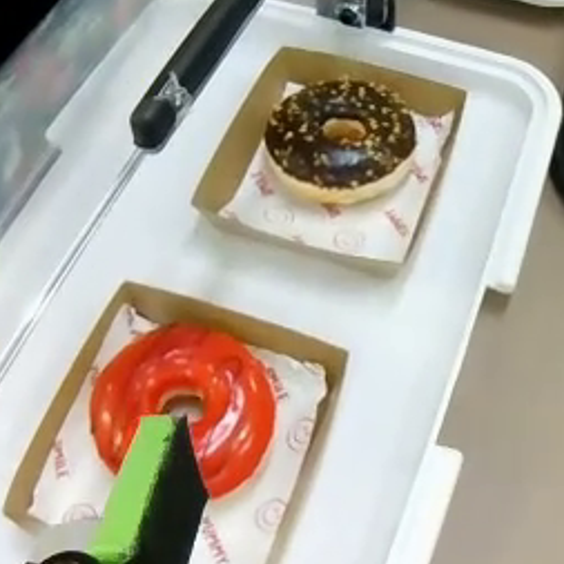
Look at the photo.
Q1. Sweeping your gaze down the frame from its upper edge, which would you notice first, the red-glazed donut at (x=172, y=362) or the crumb-topped chocolate donut at (x=342, y=143)?
A1. The crumb-topped chocolate donut.

Q2. After rotating the frame by 180°, which direction from the crumb-topped chocolate donut at (x=342, y=143), right or left, would you look to find the red-glazed donut at (x=172, y=362)?
A2. Right.

Q3. Suppose the picture is reflected across a vertical line. Would the red-glazed donut at (x=172, y=362) then sit to the left or right of the crumb-topped chocolate donut at (x=342, y=143)?
A3. Right.

